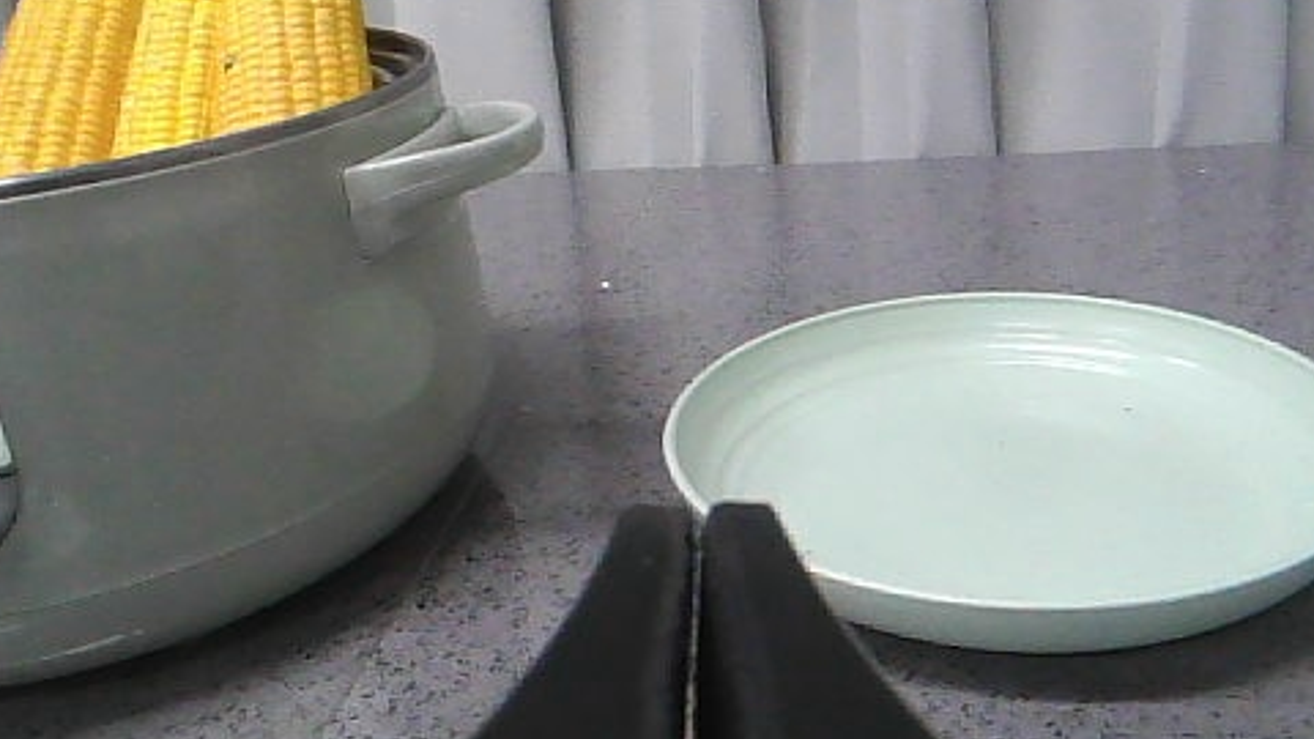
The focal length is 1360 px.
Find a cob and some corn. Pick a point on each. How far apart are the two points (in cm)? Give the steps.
Cob: at (297, 28), depth: about 41.5 cm
Corn: at (47, 116), depth: about 43.7 cm
Offset across the image: about 8.9 cm
Depth offset = 43.7 - 41.5 = 2.2 cm
Straight-line distance = sqrt(offset across the image^2 + depth offset^2) = sqrt(8.9^2 + 2.2^2) = 9.2 cm
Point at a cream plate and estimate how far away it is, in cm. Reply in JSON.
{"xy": [995, 472], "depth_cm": 40.6}
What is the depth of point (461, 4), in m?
0.786
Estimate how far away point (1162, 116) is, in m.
0.764
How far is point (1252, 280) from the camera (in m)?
0.559
